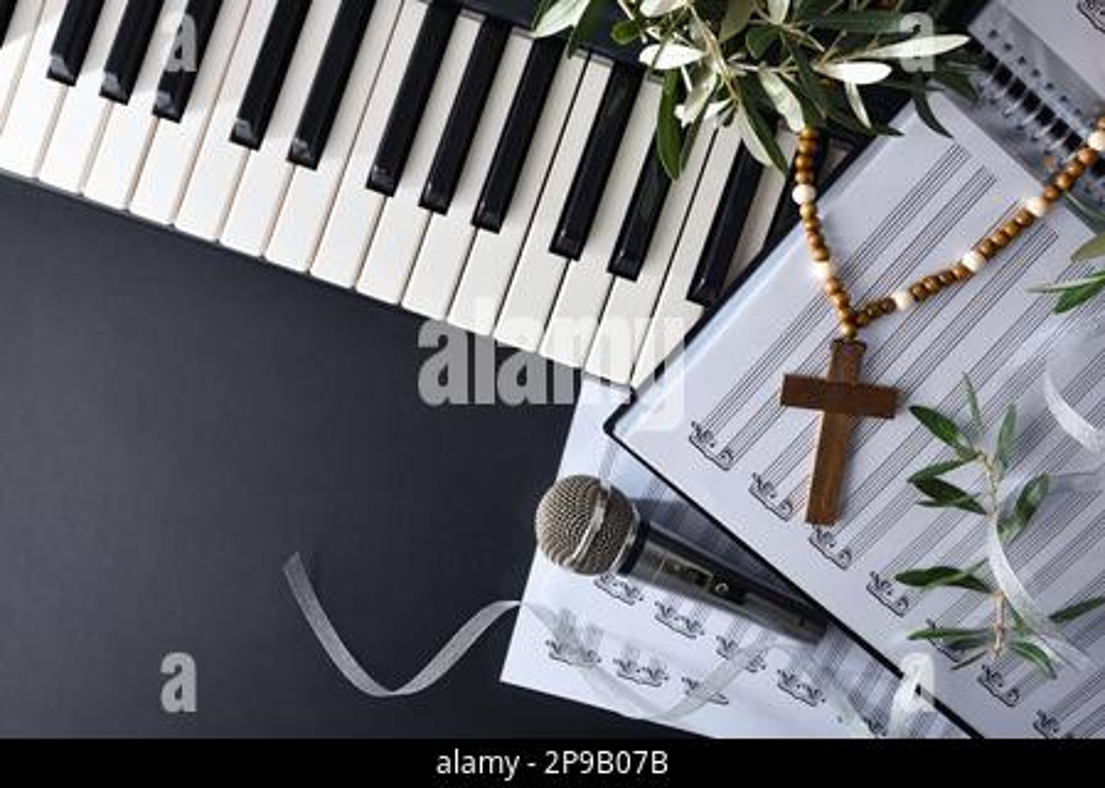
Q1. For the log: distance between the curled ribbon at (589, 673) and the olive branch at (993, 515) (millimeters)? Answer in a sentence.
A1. The actual distance between the curled ribbon at (589, 673) and the olive branch at (993, 515) is close to 243 millimetres.

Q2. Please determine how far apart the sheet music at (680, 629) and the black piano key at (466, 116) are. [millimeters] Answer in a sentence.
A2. The segment joining the sheet music at (680, 629) and the black piano key at (466, 116) has a length of 297 millimetres.

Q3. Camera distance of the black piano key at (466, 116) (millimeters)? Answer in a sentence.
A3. The photo places the black piano key at (466, 116) at a depth of 1029 millimetres.

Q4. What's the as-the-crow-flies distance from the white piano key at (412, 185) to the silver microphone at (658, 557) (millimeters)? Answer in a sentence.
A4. As the crow flies, the white piano key at (412, 185) to the silver microphone at (658, 557) is 219 millimetres.

